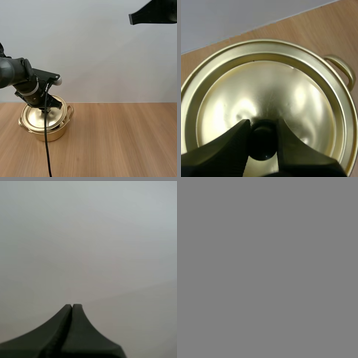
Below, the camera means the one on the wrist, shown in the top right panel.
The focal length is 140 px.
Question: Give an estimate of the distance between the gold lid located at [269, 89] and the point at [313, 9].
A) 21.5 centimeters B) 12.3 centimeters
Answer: A

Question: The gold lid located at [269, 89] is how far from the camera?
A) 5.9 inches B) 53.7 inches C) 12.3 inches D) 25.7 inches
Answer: A

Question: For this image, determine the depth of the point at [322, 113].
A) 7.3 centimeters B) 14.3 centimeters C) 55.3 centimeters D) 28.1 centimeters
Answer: B

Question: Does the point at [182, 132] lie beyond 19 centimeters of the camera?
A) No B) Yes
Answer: A

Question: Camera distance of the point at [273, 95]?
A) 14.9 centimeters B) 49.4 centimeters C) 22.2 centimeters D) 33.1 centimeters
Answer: A

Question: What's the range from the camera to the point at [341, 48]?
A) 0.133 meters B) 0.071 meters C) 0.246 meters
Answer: C

